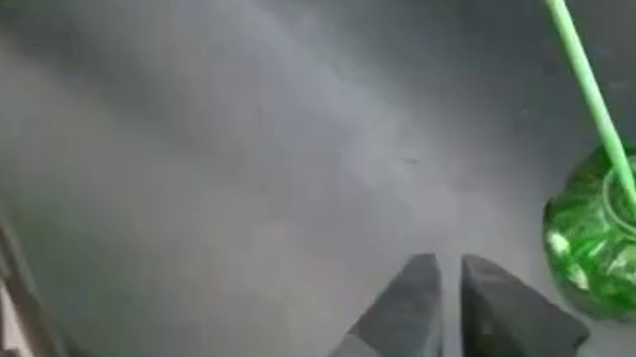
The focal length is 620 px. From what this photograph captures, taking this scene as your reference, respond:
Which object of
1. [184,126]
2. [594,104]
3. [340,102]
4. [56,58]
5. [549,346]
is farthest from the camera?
[56,58]

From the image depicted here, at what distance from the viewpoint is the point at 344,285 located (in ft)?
0.995

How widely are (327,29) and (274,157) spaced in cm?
7.9

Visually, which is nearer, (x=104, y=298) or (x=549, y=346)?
(x=549, y=346)

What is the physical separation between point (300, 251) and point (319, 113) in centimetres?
7.5

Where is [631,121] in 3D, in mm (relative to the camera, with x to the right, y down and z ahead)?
(145, -27, 269)

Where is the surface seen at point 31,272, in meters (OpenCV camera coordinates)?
(-0.164, 0.054, 0.383)

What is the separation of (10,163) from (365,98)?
237 mm

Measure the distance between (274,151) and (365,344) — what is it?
0.273 m

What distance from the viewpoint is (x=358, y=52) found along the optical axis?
33.9 cm

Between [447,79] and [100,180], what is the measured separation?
212mm

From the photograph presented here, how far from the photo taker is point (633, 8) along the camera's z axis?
284 mm

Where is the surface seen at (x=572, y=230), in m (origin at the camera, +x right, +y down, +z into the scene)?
(0.092, 0.019, 0.214)

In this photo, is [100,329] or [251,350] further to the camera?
[100,329]

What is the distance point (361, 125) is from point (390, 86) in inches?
1.00

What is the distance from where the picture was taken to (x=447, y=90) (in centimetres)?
31.1

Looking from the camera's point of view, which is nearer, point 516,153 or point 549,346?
point 549,346

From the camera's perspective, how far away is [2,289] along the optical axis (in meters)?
0.388

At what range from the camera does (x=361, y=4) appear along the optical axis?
0.347m

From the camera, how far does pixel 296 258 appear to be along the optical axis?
318 millimetres

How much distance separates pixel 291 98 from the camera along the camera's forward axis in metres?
0.347

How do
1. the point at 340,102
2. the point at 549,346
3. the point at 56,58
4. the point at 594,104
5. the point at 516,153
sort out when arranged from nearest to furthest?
the point at 549,346, the point at 594,104, the point at 516,153, the point at 340,102, the point at 56,58

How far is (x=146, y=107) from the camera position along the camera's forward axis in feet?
1.269
